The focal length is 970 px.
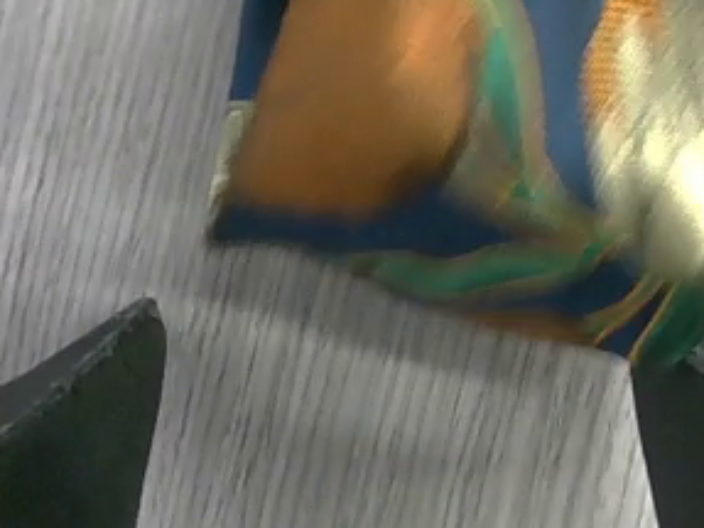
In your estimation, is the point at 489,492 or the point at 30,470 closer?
the point at 30,470

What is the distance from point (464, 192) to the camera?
10.4cm

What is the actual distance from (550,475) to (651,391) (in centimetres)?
3.1

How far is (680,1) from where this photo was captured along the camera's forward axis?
101mm

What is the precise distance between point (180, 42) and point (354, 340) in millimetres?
54

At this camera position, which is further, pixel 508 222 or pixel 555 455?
pixel 555 455

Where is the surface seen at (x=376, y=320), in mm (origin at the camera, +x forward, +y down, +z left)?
(157, 9, -4)

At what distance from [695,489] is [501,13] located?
6.4 centimetres

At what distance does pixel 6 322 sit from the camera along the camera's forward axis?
0.511 ft

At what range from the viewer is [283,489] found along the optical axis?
0.160 metres

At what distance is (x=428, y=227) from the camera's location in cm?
11.0

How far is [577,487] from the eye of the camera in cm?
16.2

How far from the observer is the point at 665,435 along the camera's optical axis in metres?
0.131

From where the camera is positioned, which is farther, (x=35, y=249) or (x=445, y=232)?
(x=35, y=249)

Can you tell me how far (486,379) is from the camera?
159mm

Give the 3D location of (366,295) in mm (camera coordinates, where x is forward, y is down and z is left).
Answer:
(157, 5, -3)

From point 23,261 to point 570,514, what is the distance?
98 millimetres

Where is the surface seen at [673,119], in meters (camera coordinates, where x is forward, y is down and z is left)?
(0.101, -0.016, -0.035)

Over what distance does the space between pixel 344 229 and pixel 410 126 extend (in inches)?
0.74

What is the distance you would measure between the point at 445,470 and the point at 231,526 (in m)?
0.036

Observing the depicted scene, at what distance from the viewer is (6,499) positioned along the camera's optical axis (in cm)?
9.5
